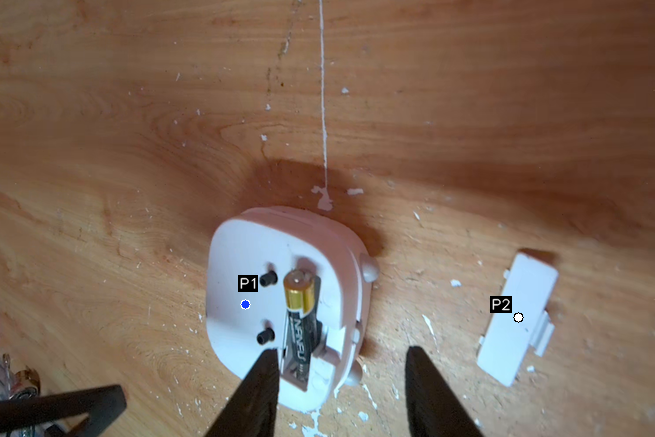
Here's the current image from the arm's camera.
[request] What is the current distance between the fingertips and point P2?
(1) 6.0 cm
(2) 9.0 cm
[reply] 2
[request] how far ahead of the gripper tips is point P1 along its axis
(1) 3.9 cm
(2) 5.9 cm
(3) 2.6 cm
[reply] 2
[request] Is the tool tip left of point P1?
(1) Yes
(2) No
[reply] 2
